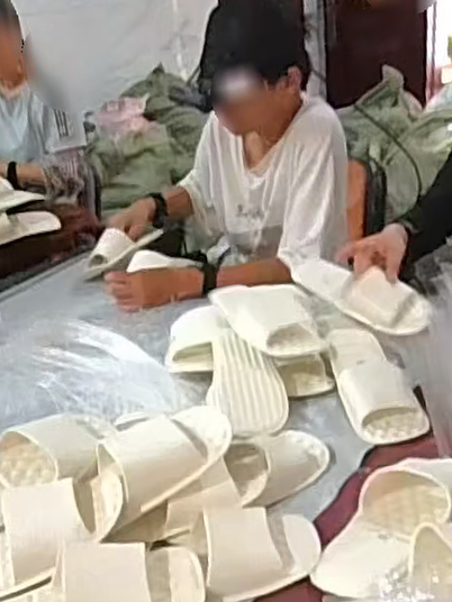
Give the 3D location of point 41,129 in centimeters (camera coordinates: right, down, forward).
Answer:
(-54.6, -50.5, 221.0)

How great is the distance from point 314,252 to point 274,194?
0.689 ft

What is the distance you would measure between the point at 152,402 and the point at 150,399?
0.012 metres

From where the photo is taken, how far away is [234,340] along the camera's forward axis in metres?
1.113

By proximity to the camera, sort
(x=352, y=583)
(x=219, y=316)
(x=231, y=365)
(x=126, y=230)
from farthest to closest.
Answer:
(x=126, y=230)
(x=219, y=316)
(x=231, y=365)
(x=352, y=583)

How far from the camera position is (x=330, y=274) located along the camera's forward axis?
4.044 feet

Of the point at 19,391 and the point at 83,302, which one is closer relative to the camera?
the point at 19,391

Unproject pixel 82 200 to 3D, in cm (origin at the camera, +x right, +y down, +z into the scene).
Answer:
(-45.7, -32.0, 237.7)

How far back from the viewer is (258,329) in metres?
1.104

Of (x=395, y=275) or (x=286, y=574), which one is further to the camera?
(x=395, y=275)

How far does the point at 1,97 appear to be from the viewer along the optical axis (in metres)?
2.260

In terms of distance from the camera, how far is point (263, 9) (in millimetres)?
1390

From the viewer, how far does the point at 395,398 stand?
99.6 centimetres

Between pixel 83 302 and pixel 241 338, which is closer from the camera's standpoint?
pixel 241 338

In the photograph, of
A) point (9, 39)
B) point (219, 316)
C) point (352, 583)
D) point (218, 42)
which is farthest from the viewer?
point (9, 39)

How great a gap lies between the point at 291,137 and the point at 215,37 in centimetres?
26.1

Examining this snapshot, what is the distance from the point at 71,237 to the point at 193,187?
0.349 meters

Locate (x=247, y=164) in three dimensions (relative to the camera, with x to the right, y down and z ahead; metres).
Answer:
(0.048, -0.302, 1.671)

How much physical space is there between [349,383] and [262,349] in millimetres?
139

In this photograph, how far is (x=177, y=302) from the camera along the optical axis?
1.408 m

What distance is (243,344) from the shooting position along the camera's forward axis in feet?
3.630

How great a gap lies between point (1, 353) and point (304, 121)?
0.753m

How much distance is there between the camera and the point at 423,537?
70.8 centimetres
